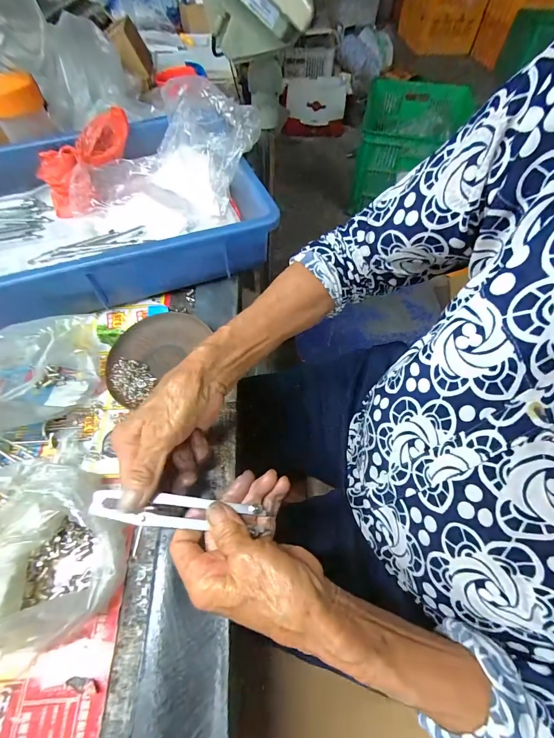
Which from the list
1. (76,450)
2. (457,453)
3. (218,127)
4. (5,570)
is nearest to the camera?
(457,453)

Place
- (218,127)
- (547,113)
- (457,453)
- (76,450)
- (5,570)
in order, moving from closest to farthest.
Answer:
(547,113) → (457,453) → (5,570) → (76,450) → (218,127)

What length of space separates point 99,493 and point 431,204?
1.010 feet

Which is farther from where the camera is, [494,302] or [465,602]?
[465,602]

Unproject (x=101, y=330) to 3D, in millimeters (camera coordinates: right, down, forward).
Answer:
(-206, -45, 383)

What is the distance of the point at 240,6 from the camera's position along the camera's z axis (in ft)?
1.53

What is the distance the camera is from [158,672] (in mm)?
212

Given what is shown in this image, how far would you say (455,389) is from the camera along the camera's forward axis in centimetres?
21.3

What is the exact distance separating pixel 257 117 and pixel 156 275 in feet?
0.70

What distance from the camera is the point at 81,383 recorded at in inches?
13.39

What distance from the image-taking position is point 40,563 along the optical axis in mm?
250

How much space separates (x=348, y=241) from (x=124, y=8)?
6.059 ft

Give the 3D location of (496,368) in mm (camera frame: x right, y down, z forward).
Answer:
(125, 0, 186)

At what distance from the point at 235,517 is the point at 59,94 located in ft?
2.50

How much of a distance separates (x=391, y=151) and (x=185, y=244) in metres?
1.54

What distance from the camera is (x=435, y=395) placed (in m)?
0.23

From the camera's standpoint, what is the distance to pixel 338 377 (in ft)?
1.68

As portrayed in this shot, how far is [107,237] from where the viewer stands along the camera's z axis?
0.44 meters

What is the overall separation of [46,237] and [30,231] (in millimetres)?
30

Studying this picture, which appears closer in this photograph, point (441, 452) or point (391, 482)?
point (441, 452)

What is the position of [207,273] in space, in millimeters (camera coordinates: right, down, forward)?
(-87, -118, 405)

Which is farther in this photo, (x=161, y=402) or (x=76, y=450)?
(x=76, y=450)

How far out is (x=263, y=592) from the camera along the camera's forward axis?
0.600ft
